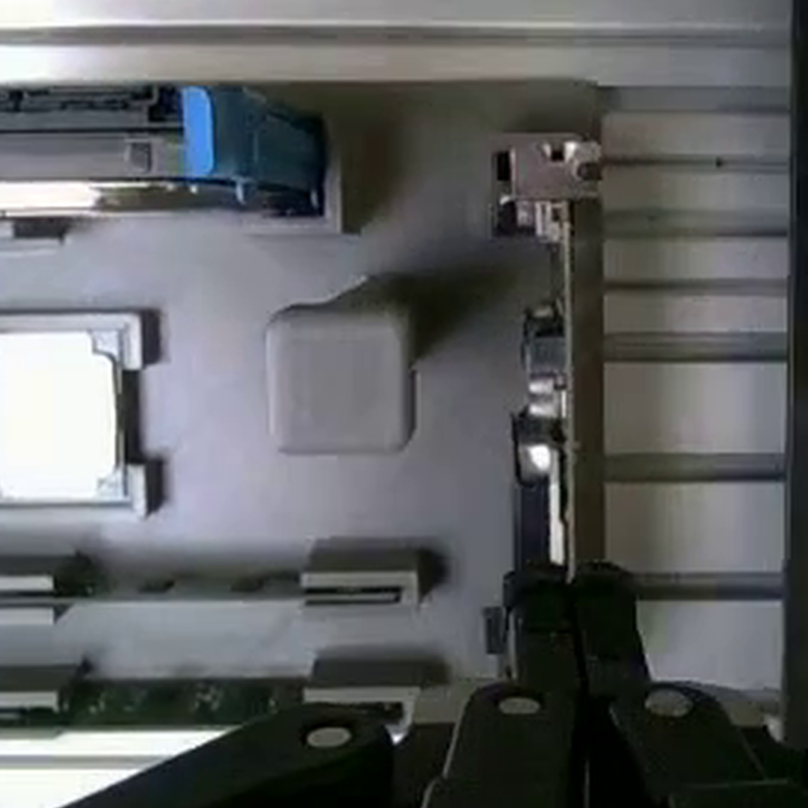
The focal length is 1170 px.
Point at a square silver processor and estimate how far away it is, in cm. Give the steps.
Pixel: (54, 424)
Opposite edges: (59, 315), (59, 510)
Apparent span = 510 - 315 = 195 px
Real span ≈ 6.1 cm
Depth = focal length * real span / apparent span = 1170 * 6.1 / 195 = 36.6 cm
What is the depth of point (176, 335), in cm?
36.6
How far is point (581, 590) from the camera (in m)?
0.15
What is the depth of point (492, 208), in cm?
34.3
